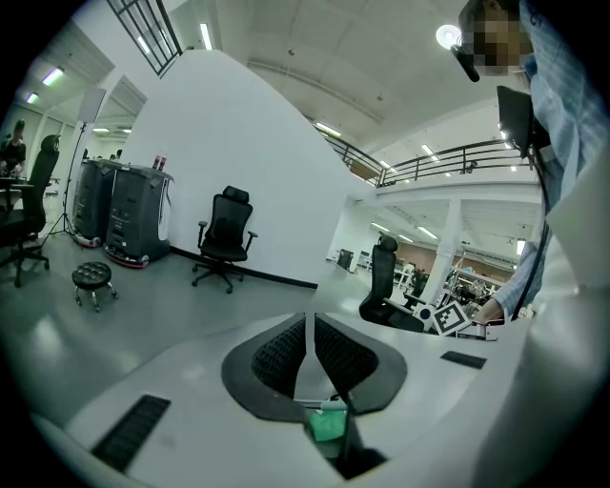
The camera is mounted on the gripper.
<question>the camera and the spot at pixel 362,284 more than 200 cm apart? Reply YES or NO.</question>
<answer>YES</answer>
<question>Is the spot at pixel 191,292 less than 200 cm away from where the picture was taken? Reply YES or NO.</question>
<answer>YES</answer>
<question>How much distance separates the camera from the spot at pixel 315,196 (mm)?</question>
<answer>approx. 2160 mm</answer>
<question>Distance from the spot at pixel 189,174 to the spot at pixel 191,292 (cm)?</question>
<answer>approx. 157.5 cm</answer>
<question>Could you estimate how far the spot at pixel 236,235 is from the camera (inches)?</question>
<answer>approx. 71.6 in</answer>
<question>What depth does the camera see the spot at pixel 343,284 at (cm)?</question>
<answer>approx. 323.7 cm</answer>
